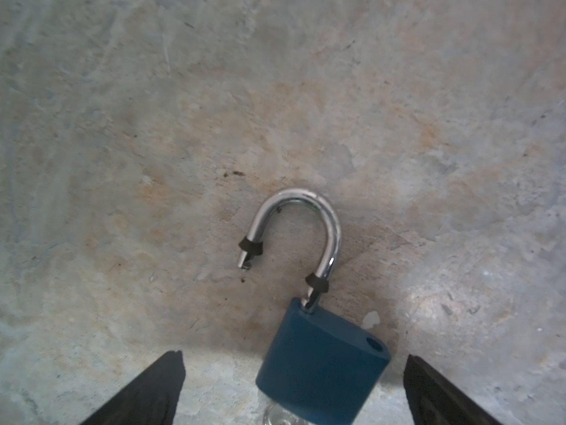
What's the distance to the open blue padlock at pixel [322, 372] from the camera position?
Approx. 3.6 inches

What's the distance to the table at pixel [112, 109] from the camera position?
Approx. 4.2 inches

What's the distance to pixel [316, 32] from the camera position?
Approx. 3.6 inches

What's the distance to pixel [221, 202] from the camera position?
Approx. 4.1 inches

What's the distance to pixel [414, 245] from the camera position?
Approx. 3.7 inches

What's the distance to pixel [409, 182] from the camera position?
Approx. 3.6 inches

